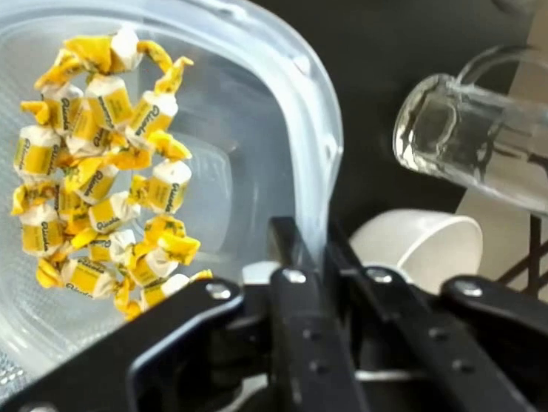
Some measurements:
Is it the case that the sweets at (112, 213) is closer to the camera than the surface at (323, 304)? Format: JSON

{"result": false}

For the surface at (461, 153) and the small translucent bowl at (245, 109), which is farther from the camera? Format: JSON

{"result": "surface at (461, 153)"}

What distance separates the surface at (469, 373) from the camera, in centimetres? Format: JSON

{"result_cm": 9.2}

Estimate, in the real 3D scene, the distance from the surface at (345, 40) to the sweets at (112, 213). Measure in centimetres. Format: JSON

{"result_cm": 28.6}

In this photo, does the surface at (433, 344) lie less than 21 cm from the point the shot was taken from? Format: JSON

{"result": true}

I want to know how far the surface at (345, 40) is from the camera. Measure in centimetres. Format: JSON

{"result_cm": 41.7}

